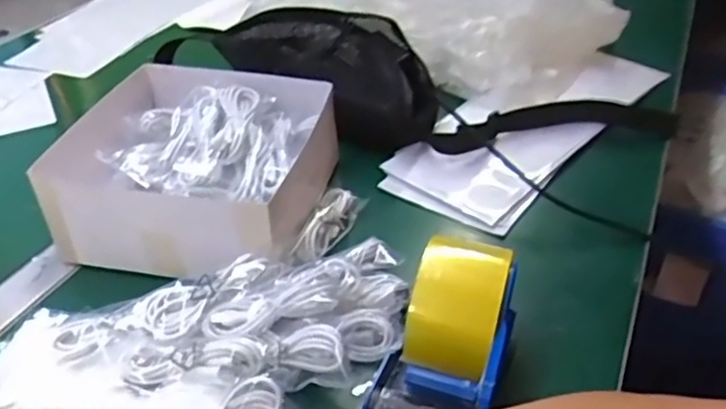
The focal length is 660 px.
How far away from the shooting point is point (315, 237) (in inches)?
21.95

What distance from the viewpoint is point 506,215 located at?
2.003 feet

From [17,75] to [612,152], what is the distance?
74.3 cm

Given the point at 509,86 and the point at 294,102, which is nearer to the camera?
the point at 294,102

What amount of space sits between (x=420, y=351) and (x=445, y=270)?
55mm

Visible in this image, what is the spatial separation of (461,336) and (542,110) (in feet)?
1.24

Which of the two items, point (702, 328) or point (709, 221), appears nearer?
point (709, 221)

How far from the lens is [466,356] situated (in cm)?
42.3

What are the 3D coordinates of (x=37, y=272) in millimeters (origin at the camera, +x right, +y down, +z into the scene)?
(-282, 59, 575)

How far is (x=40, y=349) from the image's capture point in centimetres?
47.1

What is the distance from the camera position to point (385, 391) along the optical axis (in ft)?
1.35

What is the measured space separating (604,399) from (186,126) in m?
0.44

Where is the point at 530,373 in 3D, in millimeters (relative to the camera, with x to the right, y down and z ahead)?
(128, 130, 502)

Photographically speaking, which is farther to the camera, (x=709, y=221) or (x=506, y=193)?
(x=709, y=221)

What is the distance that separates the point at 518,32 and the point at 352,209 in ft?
1.10

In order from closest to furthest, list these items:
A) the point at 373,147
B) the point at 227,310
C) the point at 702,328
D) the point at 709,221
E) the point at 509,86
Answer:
the point at 227,310 → the point at 373,147 → the point at 509,86 → the point at 709,221 → the point at 702,328

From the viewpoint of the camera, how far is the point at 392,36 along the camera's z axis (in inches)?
29.15

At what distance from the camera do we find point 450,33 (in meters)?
0.81

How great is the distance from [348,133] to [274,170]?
0.501ft

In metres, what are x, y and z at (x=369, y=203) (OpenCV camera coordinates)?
(0.006, -0.001, 0.625)

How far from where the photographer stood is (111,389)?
0.45 m

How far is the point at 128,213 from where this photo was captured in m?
0.53

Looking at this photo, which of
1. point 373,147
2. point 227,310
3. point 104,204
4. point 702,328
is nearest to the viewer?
point 227,310
